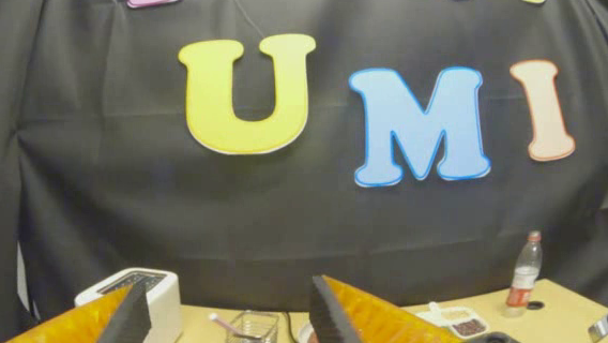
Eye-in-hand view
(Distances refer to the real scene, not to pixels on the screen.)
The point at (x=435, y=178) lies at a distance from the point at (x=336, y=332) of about 79.0 cm.
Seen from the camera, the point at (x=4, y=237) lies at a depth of 65.1 cm.
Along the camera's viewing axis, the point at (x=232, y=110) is 83.8 cm out.
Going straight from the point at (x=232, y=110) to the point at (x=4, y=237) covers 75.7 cm.
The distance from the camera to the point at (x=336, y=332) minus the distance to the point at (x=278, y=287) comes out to -73.6 cm.
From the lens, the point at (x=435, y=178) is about 83.3 cm away.
